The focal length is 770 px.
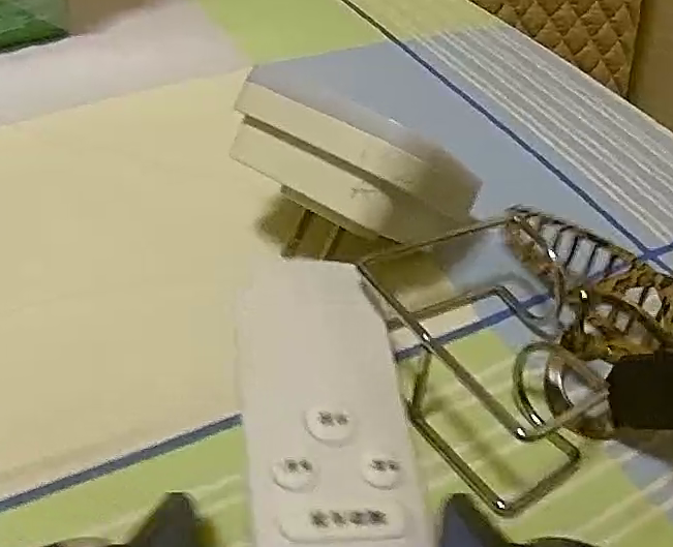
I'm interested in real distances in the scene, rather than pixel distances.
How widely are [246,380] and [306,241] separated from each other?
7.5 cm

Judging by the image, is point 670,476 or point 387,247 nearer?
point 670,476

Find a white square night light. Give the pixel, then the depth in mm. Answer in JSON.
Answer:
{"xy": [340, 162], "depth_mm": 203}

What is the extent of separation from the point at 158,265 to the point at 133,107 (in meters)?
0.10

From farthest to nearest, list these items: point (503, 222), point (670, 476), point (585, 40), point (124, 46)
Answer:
point (585, 40)
point (124, 46)
point (503, 222)
point (670, 476)

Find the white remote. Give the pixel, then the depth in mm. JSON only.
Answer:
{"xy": [330, 390], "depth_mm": 176}

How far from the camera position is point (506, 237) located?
255mm

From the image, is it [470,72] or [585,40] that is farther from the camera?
[585,40]

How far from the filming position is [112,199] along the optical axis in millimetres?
256

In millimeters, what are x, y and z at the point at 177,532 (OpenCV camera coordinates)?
(-28, 45, 128)

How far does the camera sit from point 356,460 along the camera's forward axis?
0.16 meters

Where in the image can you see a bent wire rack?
[484,390]

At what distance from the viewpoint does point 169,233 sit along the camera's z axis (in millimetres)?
244

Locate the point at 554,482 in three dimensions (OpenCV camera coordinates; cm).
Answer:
(5.4, 5.1, 18.1)

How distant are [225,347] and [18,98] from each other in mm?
172

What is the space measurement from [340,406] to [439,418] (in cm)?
3.5

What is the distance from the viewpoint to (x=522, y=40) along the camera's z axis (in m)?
0.38

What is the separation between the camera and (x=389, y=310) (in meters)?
0.22

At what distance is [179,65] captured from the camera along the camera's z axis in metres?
0.33

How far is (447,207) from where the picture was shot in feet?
0.70
